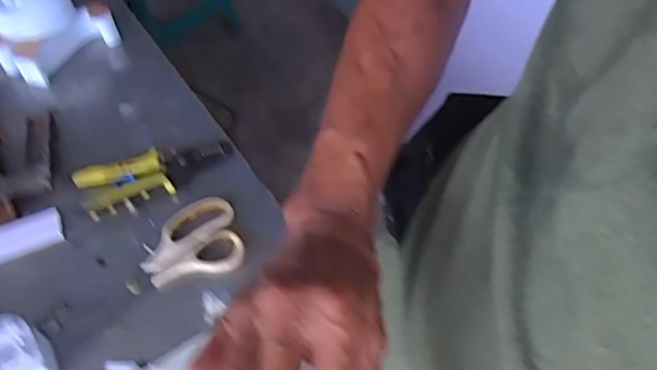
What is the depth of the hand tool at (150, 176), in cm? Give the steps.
Opposite edges: (80, 197), (232, 153)
Physical span across the line of sight ≈ 16.8 cm
Apparent span = √((232 − 80)² + (197 − 153)²) = 158 px
Focal length ≈ 570 px
Distance from the camera = focal length × physical span / apparent span = 570 × 16.8 / 158 = 60.6 cm
